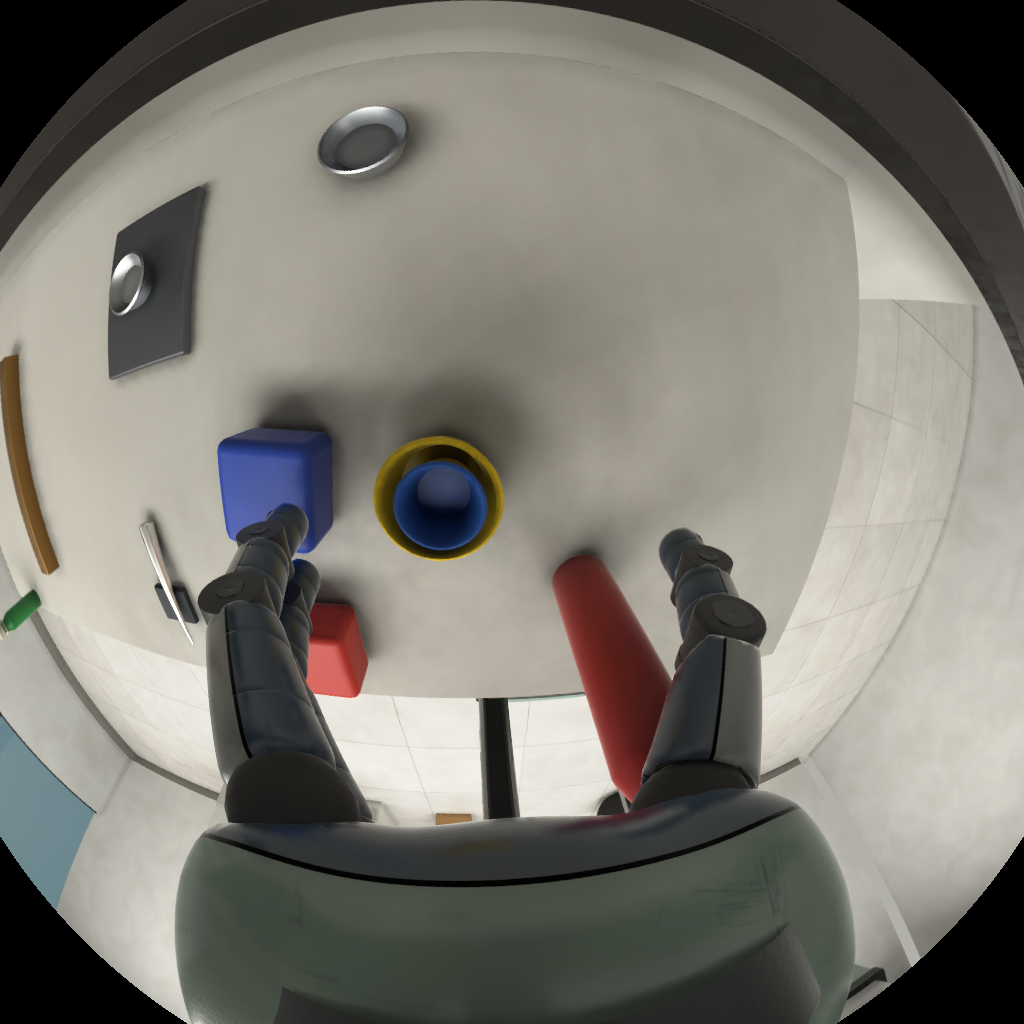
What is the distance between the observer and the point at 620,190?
0.392 feet

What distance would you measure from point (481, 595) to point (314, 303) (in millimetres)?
170

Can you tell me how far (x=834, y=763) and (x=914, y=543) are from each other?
2685mm

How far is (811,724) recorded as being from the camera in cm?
217.0

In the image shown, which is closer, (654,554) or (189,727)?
(654,554)

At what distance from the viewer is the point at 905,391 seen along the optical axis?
1.029 m

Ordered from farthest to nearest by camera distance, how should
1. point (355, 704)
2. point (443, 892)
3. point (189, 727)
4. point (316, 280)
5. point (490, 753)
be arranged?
point (189, 727) → point (355, 704) → point (490, 753) → point (316, 280) → point (443, 892)

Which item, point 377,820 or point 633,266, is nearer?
point 633,266

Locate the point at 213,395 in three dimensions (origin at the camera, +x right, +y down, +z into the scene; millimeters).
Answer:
(-155, -60, 138)

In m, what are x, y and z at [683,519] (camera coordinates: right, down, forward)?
(0.095, 0.004, 0.188)

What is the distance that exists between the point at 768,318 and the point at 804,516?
136 millimetres

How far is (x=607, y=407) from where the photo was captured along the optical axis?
16.1 cm

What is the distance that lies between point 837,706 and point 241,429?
430.8cm

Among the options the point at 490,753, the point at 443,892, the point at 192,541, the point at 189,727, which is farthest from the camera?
the point at 189,727

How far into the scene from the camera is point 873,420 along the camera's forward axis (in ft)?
3.538

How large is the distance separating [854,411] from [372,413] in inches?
72.79

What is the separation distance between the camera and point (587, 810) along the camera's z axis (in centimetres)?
208.7

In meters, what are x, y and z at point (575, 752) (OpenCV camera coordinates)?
(0.345, 1.308, 1.670)

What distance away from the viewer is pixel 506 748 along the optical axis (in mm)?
764

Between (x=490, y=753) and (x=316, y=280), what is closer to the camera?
(x=316, y=280)

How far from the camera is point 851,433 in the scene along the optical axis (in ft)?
3.591

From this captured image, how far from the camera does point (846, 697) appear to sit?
2134 mm

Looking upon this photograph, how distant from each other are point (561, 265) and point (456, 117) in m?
0.098
